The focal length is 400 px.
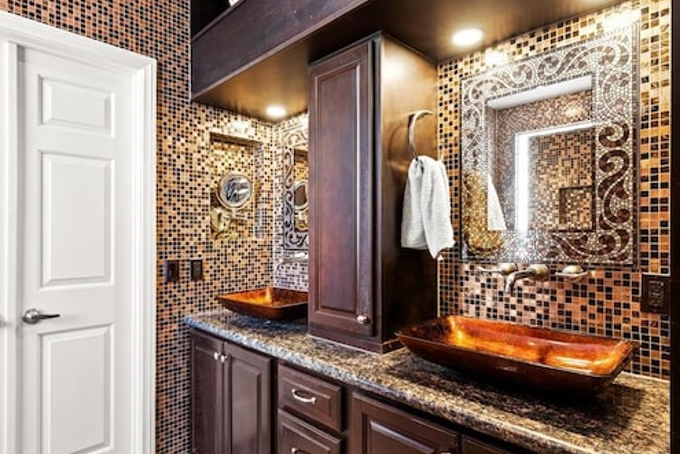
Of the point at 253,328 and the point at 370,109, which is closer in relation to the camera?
the point at 370,109

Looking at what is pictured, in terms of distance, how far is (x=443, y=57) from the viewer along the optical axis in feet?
5.89

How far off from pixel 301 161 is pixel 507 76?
1294 mm

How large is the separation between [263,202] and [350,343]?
1.38m

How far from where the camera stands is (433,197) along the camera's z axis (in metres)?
1.54

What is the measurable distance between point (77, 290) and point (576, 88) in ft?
7.62

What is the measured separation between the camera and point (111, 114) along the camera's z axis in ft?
6.76

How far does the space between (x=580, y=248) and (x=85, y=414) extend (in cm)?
233

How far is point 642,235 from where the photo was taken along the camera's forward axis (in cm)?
130

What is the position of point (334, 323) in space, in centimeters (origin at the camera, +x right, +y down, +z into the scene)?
(-2, 42, 168)

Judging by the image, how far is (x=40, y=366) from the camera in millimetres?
1798

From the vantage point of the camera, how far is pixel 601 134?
1.39m

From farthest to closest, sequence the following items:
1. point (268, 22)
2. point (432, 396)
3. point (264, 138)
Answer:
point (264, 138) → point (268, 22) → point (432, 396)

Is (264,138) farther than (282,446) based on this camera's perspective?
Yes

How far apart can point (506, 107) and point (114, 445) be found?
8.10 ft

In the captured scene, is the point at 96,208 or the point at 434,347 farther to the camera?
the point at 96,208

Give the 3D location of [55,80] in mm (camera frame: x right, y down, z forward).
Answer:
(-1344, -687, 1905)

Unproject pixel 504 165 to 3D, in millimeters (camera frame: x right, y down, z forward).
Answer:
(663, -243, 1618)

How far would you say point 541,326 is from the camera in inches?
58.4

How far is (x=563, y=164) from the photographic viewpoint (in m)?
1.47

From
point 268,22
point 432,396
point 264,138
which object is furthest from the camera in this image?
point 264,138

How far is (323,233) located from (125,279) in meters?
1.13

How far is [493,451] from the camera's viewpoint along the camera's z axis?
3.16 feet
